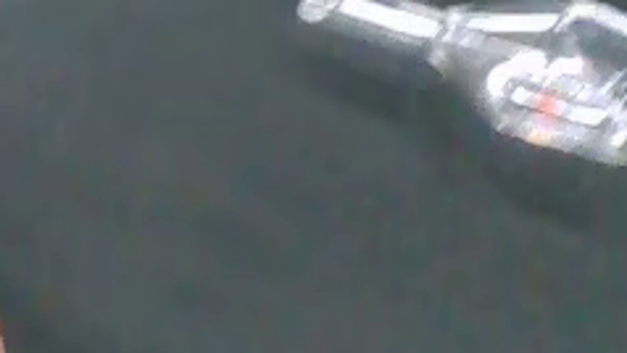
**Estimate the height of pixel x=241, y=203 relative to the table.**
Its height is 0.0 inches.

